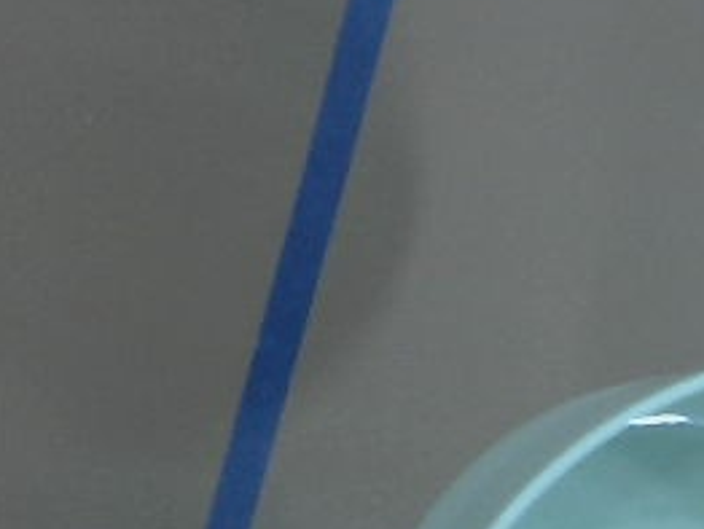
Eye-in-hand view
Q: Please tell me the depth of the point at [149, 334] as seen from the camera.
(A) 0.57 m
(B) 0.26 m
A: (B)
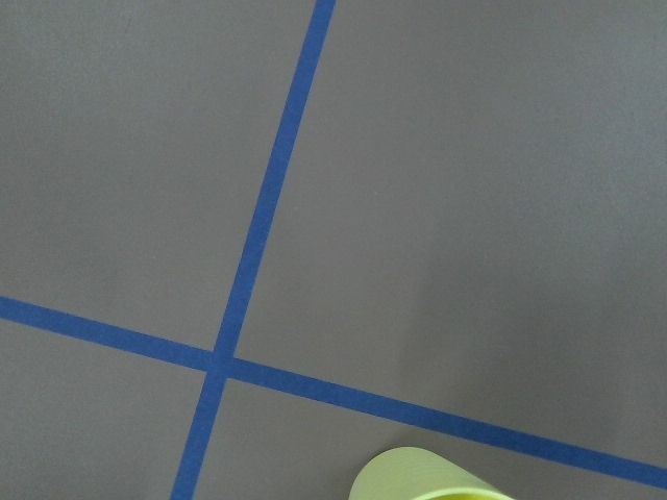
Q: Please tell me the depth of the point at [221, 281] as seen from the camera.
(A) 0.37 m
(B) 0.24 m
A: (B)
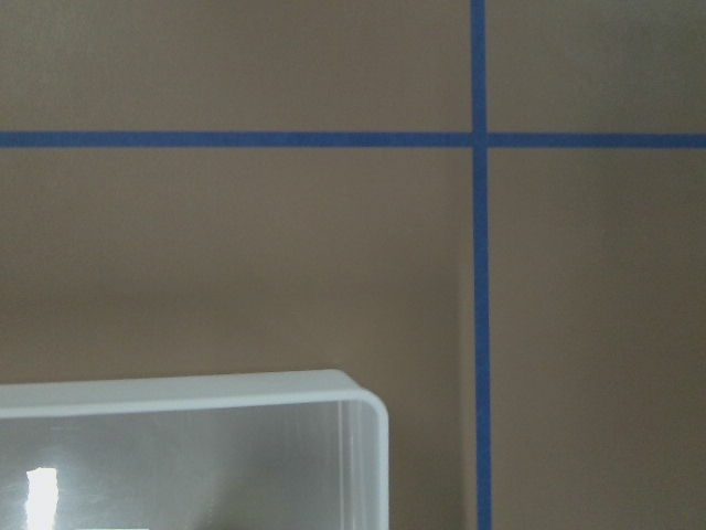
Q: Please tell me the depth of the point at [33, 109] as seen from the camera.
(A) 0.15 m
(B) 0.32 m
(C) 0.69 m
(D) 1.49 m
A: (B)
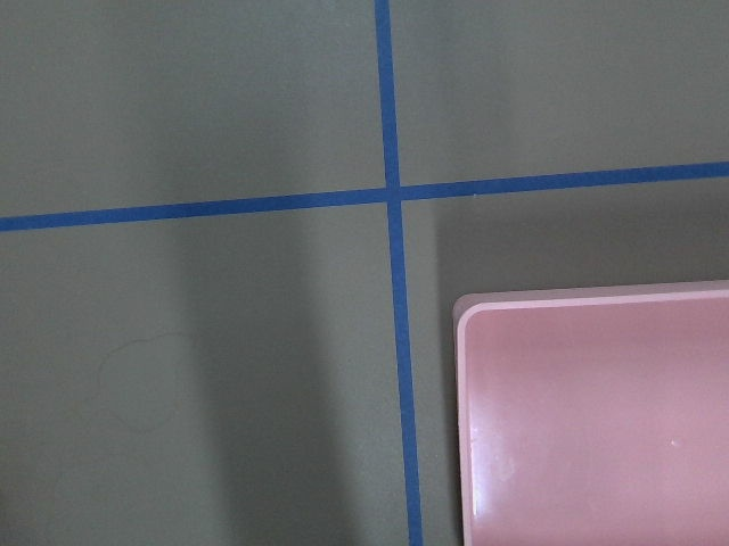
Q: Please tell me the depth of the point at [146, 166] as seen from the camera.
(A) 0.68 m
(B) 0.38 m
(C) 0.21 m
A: (B)
